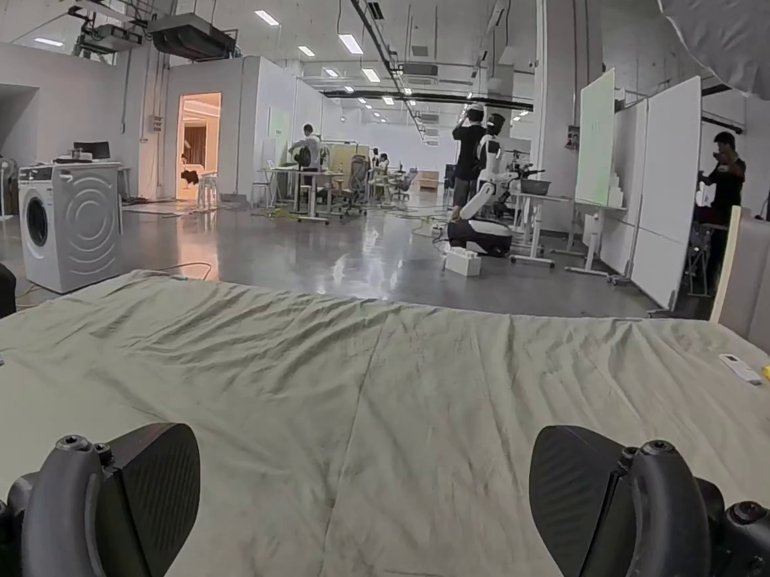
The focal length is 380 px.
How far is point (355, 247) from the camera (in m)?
4.195
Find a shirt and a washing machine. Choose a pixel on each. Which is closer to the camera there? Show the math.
Shirt: at (470, 133), depth: about 410.0 cm
Washing machine: at (71, 211), depth: about 194.7 cm
Depths: 194.7 < 410.0
Closer to the camera: washing machine
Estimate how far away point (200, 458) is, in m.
0.399
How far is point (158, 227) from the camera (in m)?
4.659
